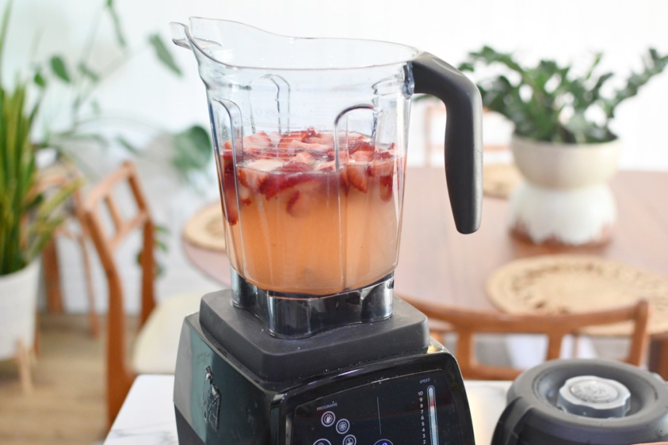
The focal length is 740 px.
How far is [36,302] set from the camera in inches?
127

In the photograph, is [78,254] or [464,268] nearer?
[464,268]

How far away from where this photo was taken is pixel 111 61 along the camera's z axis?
9.70 feet

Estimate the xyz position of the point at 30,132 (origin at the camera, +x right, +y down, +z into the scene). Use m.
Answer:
(-1.07, -0.32, 2.61)

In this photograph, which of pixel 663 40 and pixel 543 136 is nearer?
pixel 543 136

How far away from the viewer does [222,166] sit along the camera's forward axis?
28.7 inches

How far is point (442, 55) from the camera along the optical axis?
297 centimetres

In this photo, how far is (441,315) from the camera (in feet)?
4.35

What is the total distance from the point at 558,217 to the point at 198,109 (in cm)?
170

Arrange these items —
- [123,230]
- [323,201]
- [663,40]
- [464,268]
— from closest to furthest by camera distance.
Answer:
[323,201]
[464,268]
[123,230]
[663,40]

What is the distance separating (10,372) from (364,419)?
2382 mm

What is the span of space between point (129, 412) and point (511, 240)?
3.83ft

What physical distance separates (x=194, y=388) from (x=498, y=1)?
8.13 ft

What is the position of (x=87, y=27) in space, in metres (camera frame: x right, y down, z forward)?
(-0.97, -0.77, 2.90)

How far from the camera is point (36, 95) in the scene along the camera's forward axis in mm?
3020

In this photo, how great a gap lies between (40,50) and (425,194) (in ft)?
5.70

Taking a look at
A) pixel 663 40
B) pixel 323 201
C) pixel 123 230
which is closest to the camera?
pixel 323 201

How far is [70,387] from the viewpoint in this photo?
103 inches

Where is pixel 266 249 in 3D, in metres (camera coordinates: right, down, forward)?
(-0.06, 0.03, 0.70)

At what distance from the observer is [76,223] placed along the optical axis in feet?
9.95

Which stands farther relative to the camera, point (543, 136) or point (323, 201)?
point (543, 136)

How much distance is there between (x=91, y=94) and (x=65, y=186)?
523 mm

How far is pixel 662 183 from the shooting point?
230 cm
